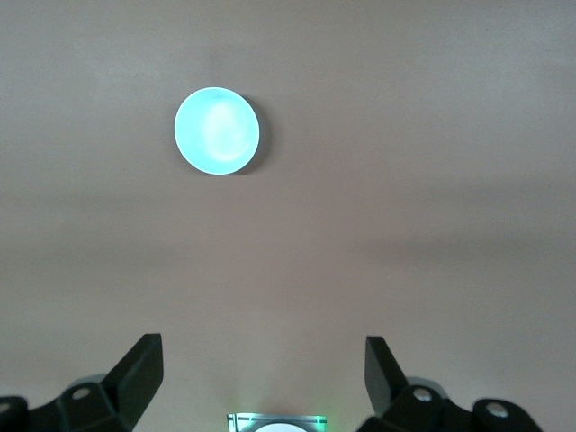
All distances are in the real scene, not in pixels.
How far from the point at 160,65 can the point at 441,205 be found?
0.473m

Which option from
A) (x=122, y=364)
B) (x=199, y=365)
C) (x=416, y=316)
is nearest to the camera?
(x=122, y=364)

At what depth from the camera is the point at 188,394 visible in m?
0.677

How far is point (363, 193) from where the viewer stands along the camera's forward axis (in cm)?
54.3

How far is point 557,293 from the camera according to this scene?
57.2cm

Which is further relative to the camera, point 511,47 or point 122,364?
point 511,47

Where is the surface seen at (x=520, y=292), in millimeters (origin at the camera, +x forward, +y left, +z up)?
(576, -384, -126)

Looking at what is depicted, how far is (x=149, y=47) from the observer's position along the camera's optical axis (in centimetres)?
49.8

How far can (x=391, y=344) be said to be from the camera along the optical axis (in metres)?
0.618

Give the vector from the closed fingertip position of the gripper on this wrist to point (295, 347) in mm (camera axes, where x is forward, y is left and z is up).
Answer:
(468, -20, -177)

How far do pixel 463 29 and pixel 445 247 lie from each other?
0.318 m

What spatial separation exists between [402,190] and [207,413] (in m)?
0.570

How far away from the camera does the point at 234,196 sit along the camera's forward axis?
1.826 ft

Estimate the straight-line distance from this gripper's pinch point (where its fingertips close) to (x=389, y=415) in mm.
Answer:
78

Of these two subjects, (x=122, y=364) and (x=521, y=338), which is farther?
(x=521, y=338)

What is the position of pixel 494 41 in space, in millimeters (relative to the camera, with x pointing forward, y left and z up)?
(472, -279, 240)

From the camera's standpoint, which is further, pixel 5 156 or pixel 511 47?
pixel 5 156

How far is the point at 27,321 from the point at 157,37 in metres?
0.567

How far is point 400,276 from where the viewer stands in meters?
0.579

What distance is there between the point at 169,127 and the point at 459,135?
434mm

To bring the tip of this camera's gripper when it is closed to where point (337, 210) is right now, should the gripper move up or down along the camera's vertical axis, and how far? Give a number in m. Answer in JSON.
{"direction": "up", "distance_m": 0.071}

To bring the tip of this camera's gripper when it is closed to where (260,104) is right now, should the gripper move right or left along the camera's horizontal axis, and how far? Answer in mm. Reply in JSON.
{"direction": "left", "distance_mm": 33}

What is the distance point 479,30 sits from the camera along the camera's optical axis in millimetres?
469

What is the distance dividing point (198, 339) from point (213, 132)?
374mm

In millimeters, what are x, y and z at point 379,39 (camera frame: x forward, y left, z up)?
(479, -123, 247)

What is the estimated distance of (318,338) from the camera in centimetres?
62.3

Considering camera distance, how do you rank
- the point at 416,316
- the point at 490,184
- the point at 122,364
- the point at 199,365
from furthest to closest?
1. the point at 199,365
2. the point at 416,316
3. the point at 490,184
4. the point at 122,364
